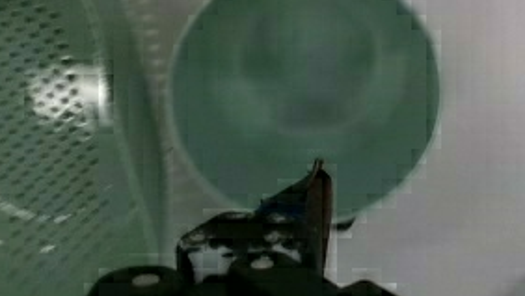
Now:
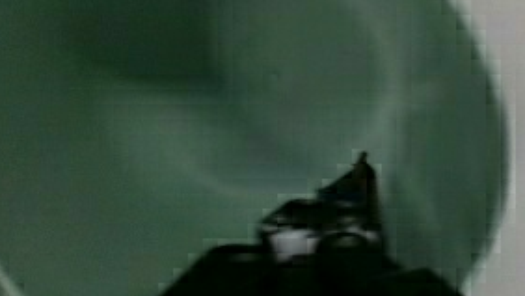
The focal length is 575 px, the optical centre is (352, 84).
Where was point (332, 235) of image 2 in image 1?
on the gripper
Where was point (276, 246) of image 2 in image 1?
on the gripper
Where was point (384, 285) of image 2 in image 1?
on the gripper
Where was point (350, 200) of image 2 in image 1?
on the gripper
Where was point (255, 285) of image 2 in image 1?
on the gripper
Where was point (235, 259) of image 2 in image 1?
on the gripper
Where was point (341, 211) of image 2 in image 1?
on the gripper
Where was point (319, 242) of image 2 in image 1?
on the gripper
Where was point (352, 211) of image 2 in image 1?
on the gripper
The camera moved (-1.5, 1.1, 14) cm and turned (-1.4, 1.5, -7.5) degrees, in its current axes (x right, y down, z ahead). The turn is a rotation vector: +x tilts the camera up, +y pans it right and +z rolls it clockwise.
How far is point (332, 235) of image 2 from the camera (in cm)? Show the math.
In image 1: it moves with the camera, so can't triangulate
Depth by eye ≈ 11.5 cm
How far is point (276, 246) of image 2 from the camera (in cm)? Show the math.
In image 1: it moves with the camera, so can't triangulate
Depth by eye ≈ 11.2 cm
